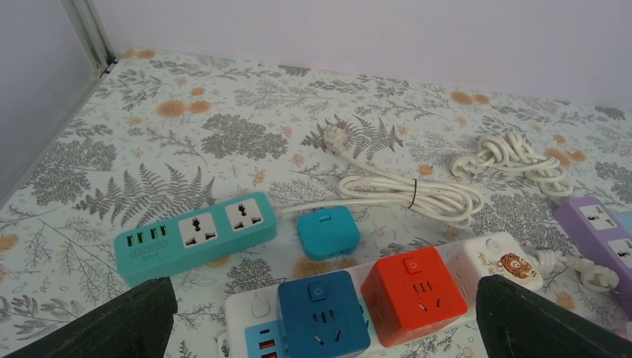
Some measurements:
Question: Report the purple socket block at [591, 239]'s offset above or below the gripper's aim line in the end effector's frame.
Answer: down by 160 mm

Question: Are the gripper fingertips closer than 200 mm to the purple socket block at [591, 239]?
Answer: no

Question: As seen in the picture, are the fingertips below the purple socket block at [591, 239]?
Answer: yes

